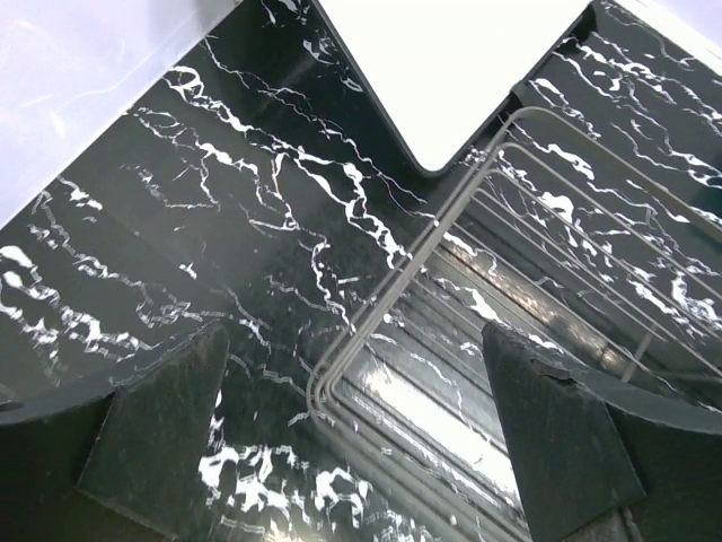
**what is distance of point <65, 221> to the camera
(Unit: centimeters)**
Depth: 34.4 centimeters.

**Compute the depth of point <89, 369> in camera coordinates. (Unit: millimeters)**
The camera is 322 millimeters from point <89, 369>.

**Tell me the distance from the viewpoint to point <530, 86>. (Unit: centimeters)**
43.8 centimeters from the camera.

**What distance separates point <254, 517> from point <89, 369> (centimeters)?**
I get 16.3 centimeters.

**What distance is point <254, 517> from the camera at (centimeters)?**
31.6 centimeters, roughly.

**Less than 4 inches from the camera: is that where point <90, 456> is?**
yes

